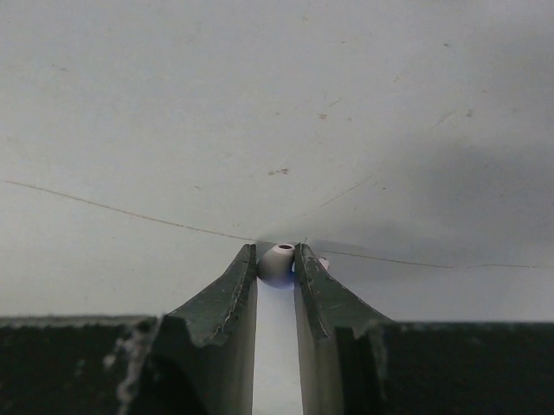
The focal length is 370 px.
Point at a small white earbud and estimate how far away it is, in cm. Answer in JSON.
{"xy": [280, 259], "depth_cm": 14.6}
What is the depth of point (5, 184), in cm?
12.3
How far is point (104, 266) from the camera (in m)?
0.14
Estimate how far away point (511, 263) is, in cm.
18.9
